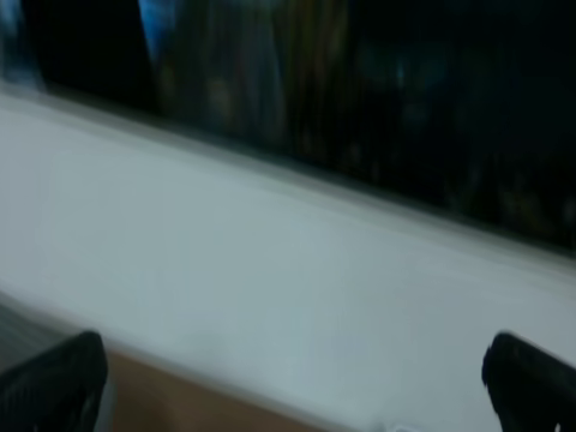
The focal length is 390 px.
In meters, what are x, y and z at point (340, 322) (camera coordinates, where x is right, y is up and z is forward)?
(0.078, -0.158, 0.578)

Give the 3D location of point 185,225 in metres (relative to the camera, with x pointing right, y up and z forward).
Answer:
(-0.154, -0.013, 0.588)

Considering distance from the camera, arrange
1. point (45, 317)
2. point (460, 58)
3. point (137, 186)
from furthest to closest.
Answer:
point (45, 317) → point (137, 186) → point (460, 58)

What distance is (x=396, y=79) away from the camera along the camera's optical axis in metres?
0.501

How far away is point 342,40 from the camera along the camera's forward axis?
0.500m

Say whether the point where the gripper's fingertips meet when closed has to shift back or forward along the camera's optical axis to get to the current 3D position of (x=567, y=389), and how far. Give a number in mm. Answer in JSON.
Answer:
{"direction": "back", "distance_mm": 26}

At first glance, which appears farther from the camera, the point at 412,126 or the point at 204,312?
the point at 204,312

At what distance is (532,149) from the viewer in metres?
0.493

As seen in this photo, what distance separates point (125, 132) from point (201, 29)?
183 millimetres

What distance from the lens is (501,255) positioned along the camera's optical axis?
50.5 cm

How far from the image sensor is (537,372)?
7.7cm

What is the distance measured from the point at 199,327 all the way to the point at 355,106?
16.53 inches

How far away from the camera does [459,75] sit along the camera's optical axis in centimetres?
48.4

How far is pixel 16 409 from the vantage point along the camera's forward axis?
0.211 ft

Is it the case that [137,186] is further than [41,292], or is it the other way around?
[41,292]

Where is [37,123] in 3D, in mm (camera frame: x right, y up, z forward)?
(-379, 141, 592)

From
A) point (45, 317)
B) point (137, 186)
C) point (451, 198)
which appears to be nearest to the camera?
point (451, 198)

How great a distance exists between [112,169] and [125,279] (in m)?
0.181

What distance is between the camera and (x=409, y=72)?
0.495 metres

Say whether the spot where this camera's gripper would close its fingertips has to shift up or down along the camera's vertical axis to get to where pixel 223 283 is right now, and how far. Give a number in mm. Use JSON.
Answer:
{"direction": "down", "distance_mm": 71}

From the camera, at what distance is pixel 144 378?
0.612m

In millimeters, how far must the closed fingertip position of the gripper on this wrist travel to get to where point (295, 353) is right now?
548

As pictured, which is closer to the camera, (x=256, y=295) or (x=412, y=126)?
(x=412, y=126)

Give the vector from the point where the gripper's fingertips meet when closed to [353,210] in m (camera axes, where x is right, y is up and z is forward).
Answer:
(0.088, 0.041, 0.434)

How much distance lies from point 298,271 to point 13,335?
46.4cm

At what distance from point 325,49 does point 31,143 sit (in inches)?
18.39

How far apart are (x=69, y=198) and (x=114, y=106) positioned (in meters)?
0.164
